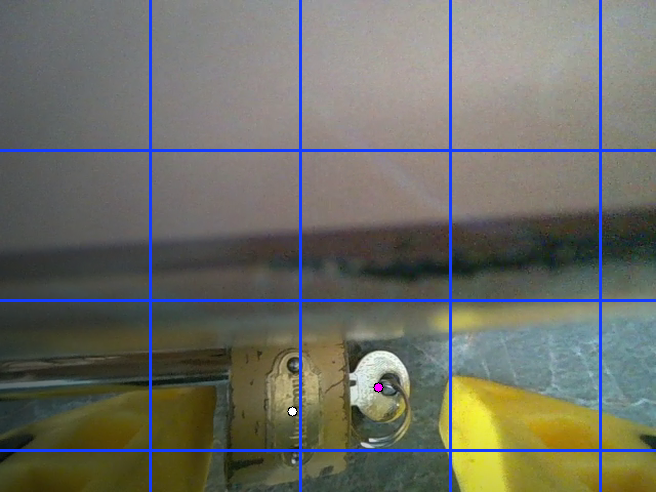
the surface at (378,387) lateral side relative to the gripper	right
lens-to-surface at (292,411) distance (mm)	79
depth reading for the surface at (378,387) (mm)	95
